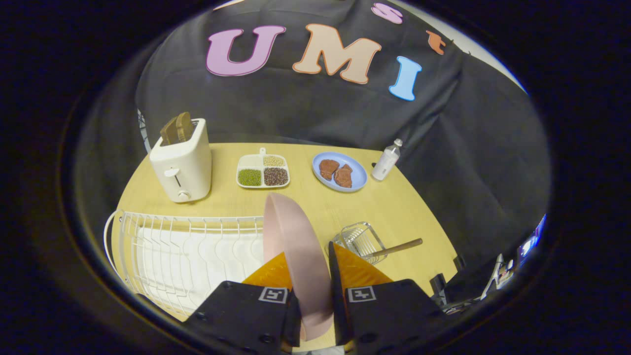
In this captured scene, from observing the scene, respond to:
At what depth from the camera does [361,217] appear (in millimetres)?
468

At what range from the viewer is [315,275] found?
0.258ft

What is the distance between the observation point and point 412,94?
710 mm

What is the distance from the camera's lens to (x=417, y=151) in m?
1.061

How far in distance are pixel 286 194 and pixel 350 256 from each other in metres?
0.368

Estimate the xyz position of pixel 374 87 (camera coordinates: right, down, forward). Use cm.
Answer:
(29.2, -58.3, 66.9)

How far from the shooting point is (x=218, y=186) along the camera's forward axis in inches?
15.64

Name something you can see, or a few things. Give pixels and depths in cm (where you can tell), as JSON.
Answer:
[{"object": "basket", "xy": [360, 239]}, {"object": "spoon", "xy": [402, 246], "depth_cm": 24.3}, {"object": "dish rack", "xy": [172, 251]}]

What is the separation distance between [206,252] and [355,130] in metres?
0.900

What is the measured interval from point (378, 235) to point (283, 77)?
0.768 m

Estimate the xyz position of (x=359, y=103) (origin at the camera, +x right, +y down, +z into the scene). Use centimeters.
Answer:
(20.6, -48.2, 72.5)

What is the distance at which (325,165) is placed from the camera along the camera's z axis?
23.66 inches

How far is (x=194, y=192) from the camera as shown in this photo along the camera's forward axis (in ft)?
0.987

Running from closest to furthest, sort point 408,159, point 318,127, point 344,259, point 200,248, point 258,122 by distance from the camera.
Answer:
point 344,259, point 200,248, point 258,122, point 318,127, point 408,159

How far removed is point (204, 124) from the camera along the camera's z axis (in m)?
0.333

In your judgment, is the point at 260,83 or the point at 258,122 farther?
the point at 258,122

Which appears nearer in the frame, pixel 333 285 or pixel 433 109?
pixel 333 285

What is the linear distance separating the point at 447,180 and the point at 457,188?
3.96 inches
